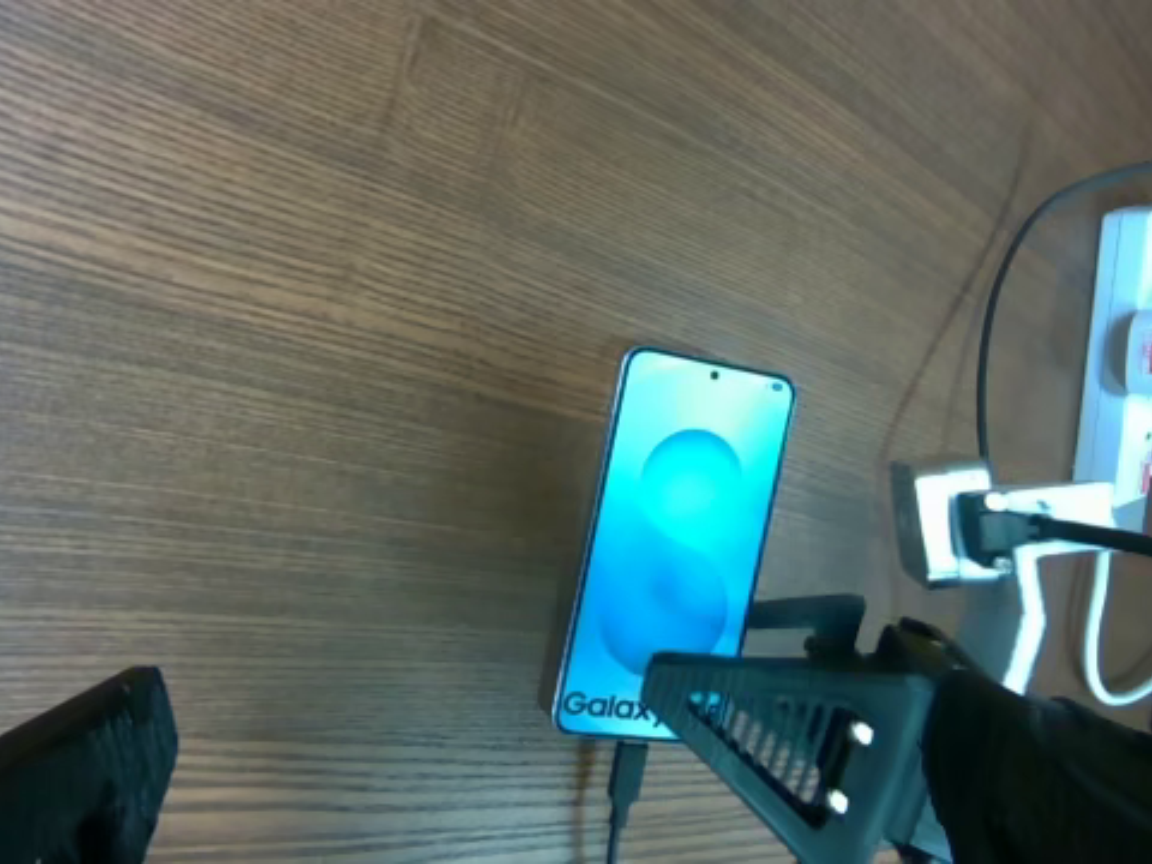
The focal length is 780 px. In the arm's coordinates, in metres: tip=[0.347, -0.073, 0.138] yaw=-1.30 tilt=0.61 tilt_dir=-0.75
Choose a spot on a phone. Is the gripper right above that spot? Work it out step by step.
Phone: at (704, 411)
Spot straight below the gripper: (280, 476)
Gap right in the picture ~ 0.154 m
Gap up in the picture ~ 0.012 m
Picture right, in the arm's axes = (cos(yaw), sin(yaw)) = (cos(-1.30), sin(-1.30)) = (0.267, -0.964)
Picture up, in the arm's axes = (-sin(yaw), cos(yaw)) = (0.964, 0.267)
Move = gap right * picture right + gap up * picture up = 0.154 * (0.267, -0.964) + 0.012 * (0.964, 0.267) = (0.053, -0.145) m
New position = tip + move = (0.347, -0.073) + (0.053, -0.145) = (0.400, -0.218) m
Length of the move = sqrt(0.053**2 + (-0.145)**2) = 0.154 m
Lined up (within 0.02 m)? 0.154 >= 0.02, so no
